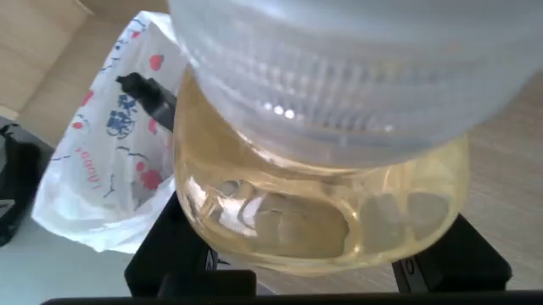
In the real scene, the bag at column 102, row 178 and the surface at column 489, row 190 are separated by 53 centimeters, point to point.
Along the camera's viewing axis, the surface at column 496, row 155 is 32 centimeters out.
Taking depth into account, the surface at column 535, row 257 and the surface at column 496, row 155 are 11 centimeters apart.
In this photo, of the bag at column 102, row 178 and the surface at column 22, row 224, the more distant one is the surface at column 22, row 224.
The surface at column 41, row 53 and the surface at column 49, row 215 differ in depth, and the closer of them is the surface at column 49, row 215.
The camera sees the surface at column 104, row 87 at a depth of 41 centimeters.
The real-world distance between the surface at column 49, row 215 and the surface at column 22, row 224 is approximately 151 centimeters.
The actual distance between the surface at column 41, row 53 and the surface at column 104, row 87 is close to 42 centimeters.
